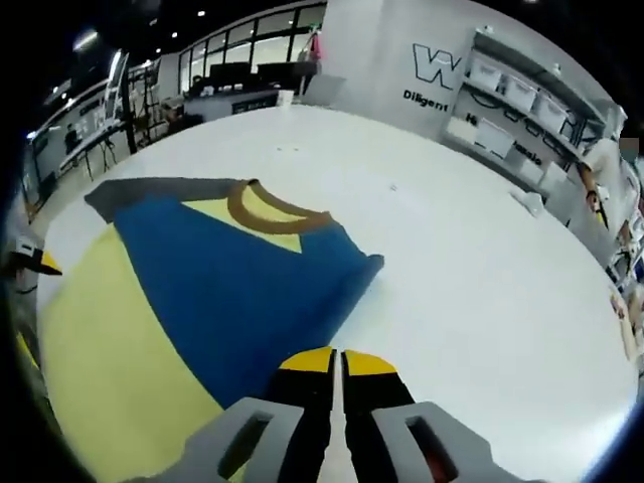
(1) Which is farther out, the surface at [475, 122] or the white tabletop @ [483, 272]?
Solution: The surface at [475, 122], I'd say.
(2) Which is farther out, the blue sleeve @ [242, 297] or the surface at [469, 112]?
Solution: The surface at [469, 112], I'd say.
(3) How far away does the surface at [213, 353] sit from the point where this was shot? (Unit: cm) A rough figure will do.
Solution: 12cm or so.
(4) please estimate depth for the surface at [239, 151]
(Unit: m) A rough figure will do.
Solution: I'd estimate 0.36m.
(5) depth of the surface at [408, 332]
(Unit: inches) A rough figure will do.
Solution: I'd say 6in.
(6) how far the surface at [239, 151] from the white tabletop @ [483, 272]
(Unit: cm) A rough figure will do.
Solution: Looks like 46cm.
